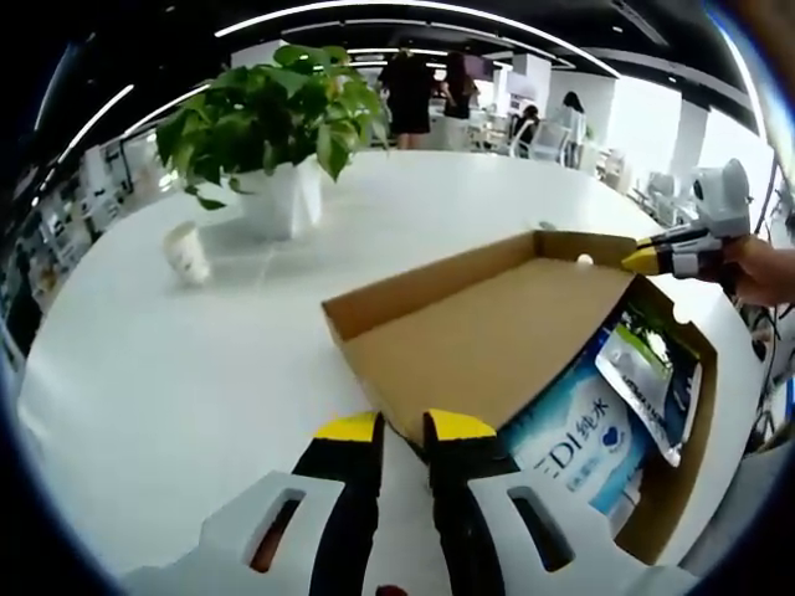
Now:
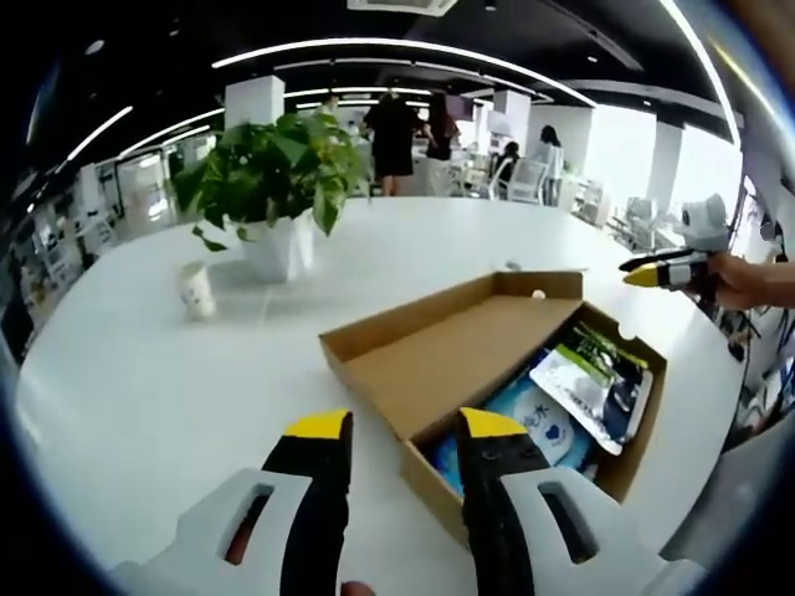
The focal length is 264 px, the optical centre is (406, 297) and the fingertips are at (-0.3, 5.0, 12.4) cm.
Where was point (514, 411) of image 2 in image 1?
[570, 407]
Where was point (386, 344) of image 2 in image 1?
[405, 314]
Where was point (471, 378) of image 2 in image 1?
[513, 363]
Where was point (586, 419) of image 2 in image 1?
[649, 421]
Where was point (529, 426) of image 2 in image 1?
[587, 428]
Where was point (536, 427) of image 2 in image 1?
[593, 430]
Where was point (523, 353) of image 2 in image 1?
[581, 333]
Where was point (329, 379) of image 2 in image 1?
[335, 357]
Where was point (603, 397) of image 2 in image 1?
[663, 394]
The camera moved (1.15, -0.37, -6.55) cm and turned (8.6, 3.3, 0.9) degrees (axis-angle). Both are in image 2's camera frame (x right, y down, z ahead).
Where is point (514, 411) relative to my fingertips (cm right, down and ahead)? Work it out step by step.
In image 1: (570, 407)
Lens distortion: too large to triangulate
Depth ≈ 20.4 cm
Right of the camera ≈ 9.7 cm
Down from the camera ≈ 10.2 cm
From the fingertips = (right, down, depth) − fingertips = (9.7, 10.2, 20.4) − (-0.3, 5.0, 12.4) = (10.0, 5.2, 8.0) cm
Is that point where the fingertips would close? no
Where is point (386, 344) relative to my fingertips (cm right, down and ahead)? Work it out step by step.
In image 1: (405, 314)
Lens distortion: too large to triangulate
Depth ≈ 31.2 cm
Right of the camera ≈ -2.3 cm
Down from the camera ≈ 5.7 cm
From the fingertips = (right, down, depth) − fingertips = (-2.3, 5.7, 31.2) − (-0.3, 5.0, 12.4) = (-2.0, 0.7, 18.8) cm
Is that point where the fingertips would close? no
